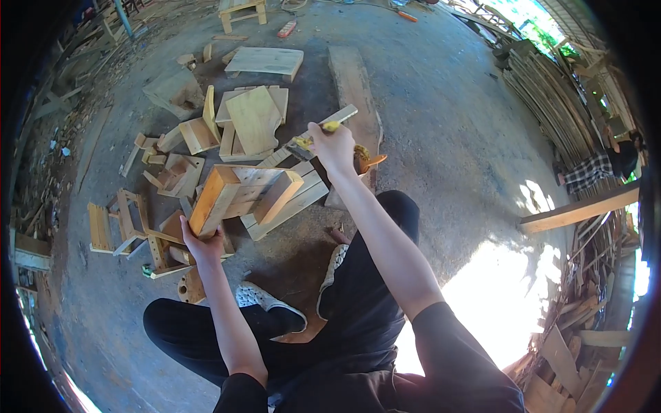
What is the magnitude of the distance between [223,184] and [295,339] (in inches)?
25.35

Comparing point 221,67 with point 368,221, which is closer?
point 368,221

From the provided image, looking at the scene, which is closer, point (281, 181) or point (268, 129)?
point (281, 181)

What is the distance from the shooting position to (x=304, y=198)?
755mm

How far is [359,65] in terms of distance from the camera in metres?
0.907

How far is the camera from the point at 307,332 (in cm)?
72.3

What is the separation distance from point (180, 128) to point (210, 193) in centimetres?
64.0

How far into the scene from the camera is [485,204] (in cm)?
96.4

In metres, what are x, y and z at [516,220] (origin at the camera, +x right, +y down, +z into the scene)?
(1.235, 0.047, 1.006)

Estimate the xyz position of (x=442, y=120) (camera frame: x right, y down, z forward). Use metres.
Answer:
(0.635, -0.530, 1.008)

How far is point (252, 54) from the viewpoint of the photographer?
0.847 metres

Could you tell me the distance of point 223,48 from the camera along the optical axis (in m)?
0.913

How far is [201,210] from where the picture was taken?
0.410m

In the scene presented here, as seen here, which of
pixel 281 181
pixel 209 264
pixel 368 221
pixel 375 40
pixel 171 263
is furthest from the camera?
pixel 375 40

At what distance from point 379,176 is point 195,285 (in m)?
0.866

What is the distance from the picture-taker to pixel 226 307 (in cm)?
38.9

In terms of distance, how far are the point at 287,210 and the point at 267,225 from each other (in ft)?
0.282

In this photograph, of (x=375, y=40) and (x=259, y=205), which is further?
(x=375, y=40)

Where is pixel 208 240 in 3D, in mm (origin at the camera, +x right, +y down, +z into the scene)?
(-312, 67, 469)

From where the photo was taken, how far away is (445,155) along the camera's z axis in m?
0.970

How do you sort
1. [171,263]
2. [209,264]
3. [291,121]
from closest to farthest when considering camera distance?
1. [209,264]
2. [171,263]
3. [291,121]

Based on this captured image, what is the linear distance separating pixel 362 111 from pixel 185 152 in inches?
33.15

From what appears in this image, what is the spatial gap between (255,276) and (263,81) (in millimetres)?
928
